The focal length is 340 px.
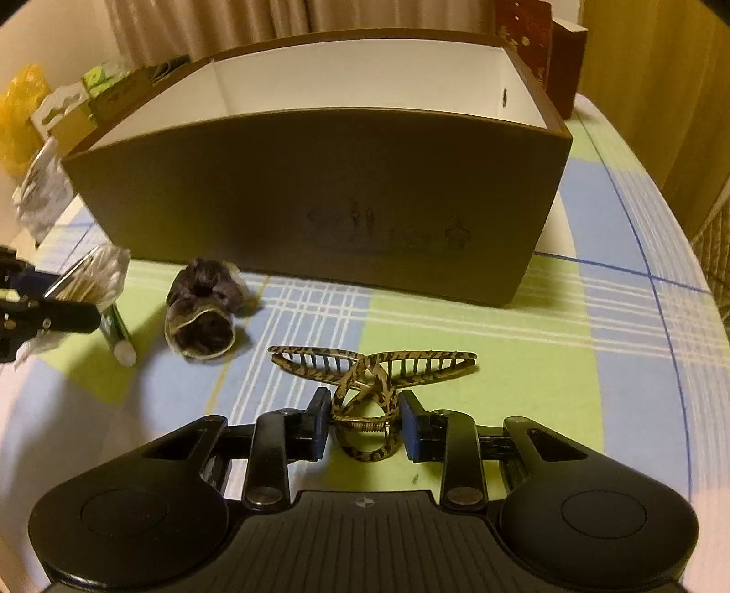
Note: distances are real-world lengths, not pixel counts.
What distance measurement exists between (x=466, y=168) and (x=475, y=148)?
0.011 meters

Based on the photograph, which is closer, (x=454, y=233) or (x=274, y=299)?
(x=454, y=233)

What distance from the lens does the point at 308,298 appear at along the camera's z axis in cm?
21.7

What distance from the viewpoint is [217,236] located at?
0.207 metres

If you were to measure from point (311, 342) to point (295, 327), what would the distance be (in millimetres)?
15

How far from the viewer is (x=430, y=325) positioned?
198 millimetres

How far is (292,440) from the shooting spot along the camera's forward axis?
0.091 m

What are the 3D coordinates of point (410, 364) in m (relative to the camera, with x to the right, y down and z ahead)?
(0.025, 0.026, 0.182)

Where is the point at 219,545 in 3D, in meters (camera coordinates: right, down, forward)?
(-0.023, 0.037, 0.042)

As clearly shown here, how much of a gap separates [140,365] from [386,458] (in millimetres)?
172

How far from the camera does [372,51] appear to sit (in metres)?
0.274

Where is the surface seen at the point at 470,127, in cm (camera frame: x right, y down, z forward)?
(4.1, -7.3, 11.2)

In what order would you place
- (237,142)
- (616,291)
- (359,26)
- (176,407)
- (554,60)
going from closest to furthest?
(237,142), (176,407), (616,291), (554,60), (359,26)

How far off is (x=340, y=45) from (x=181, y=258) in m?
0.267

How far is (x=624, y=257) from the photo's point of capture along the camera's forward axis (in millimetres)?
217

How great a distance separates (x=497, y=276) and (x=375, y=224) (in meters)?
0.073

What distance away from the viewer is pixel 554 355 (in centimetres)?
17.9

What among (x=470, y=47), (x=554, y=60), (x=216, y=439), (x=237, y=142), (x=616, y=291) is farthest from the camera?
(x=554, y=60)

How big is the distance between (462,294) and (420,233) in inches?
2.12

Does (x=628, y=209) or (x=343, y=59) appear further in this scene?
(x=343, y=59)

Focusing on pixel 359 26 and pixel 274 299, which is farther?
pixel 359 26

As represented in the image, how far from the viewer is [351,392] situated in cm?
15.8

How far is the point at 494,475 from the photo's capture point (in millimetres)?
132
